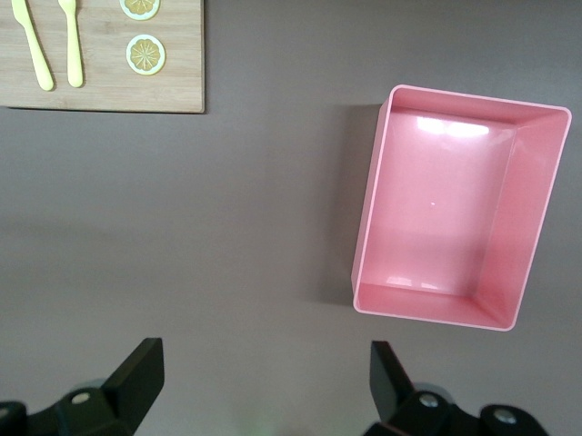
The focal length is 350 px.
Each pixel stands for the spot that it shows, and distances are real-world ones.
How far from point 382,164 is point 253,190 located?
8.48 inches

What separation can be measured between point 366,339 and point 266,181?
333 mm

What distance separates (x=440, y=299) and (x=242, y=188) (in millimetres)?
381

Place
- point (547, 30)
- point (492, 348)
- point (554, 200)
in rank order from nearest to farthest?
point (547, 30), point (554, 200), point (492, 348)

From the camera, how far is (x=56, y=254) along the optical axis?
61.8cm

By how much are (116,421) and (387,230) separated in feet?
1.778

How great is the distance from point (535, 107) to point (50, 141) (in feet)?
2.413

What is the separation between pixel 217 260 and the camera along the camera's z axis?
61.1cm

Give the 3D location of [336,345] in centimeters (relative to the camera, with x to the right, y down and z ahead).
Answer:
(7.7, 22.8, 63.5)

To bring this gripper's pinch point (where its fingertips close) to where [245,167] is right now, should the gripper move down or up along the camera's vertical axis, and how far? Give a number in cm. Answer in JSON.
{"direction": "up", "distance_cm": 14.6}

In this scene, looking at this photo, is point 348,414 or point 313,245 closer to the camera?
point 313,245

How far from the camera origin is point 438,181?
1.882 ft

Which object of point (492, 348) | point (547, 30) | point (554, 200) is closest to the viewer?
point (547, 30)

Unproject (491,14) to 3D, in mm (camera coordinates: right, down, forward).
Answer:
(299, -310, 526)

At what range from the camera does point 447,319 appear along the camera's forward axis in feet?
1.724

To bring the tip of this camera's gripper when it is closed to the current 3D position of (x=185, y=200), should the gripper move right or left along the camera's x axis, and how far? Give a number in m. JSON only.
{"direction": "left", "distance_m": 0.170}

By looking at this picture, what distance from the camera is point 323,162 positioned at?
575 millimetres

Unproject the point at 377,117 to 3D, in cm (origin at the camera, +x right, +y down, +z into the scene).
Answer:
(13.4, -16.2, 55.8)

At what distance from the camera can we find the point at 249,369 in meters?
0.649

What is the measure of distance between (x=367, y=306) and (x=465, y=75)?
38.8 cm

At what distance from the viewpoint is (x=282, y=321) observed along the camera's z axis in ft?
2.063

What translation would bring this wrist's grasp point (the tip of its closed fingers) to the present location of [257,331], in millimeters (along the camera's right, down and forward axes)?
(-53, 141, 470)

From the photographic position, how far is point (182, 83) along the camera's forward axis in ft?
1.777

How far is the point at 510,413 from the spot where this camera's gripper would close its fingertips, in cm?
9.9

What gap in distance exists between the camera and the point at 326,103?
557 millimetres

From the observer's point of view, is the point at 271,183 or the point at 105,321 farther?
the point at 105,321
